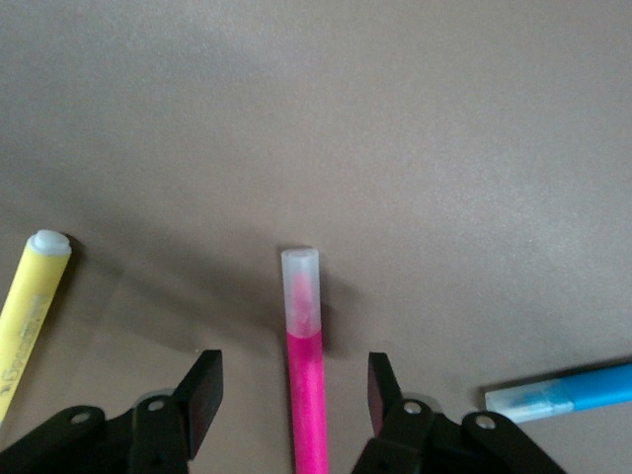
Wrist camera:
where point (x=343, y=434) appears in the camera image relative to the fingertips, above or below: Below.
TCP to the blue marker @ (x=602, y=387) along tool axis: 1.1 cm.
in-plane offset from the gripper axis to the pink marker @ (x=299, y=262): Right by 0.2 cm and up by 5.4 cm.
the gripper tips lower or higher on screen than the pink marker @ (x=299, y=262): Lower.
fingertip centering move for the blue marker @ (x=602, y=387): Right by 14.2 cm and down by 0.7 cm.
